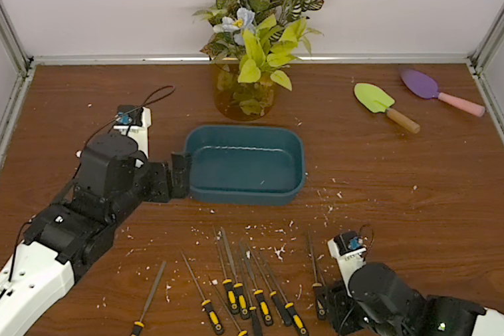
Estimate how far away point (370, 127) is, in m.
1.112
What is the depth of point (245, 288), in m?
0.866
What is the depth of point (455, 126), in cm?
111.9
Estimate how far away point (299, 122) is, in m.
1.115
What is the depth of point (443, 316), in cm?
61.3
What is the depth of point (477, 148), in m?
1.083
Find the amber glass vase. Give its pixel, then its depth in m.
(237, 100), 1.130 m
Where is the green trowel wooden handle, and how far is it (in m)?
(375, 99), 1.158 m
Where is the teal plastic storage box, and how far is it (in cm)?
(247, 166), 105.5 cm
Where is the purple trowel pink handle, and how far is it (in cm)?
(423, 85), 118.8 cm
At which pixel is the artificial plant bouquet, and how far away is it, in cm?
(260, 10), 105.4 cm
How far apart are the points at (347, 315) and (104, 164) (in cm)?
44.8
